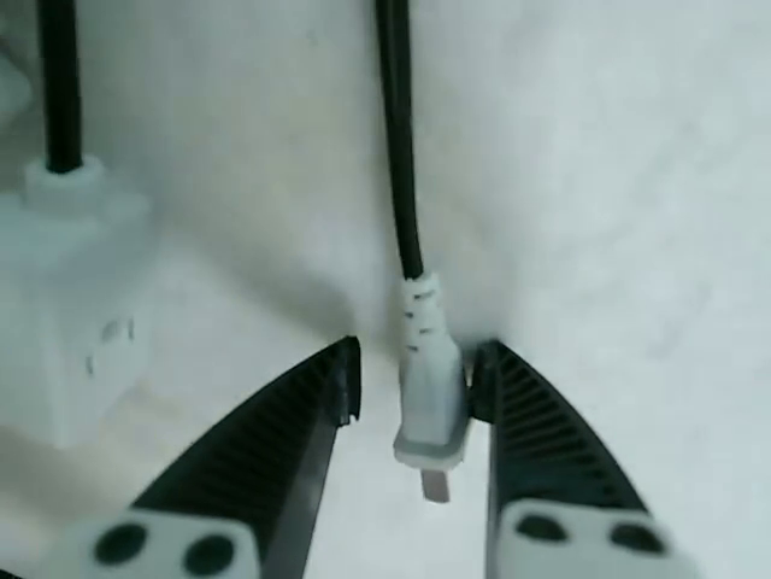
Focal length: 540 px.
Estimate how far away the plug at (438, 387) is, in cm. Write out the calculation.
Actual span ~ 1.5 cm
Edges: (401, 386), (467, 389)
Apparent span = sqrt((467 - 401)**2 + (389 - 386)**2) = 66 px
Depth = focal length * actual span / apparent span = 540 * 1.5 / 66 = 12.3 cm
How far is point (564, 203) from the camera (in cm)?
9.4
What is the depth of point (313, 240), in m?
0.10
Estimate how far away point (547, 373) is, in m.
0.12
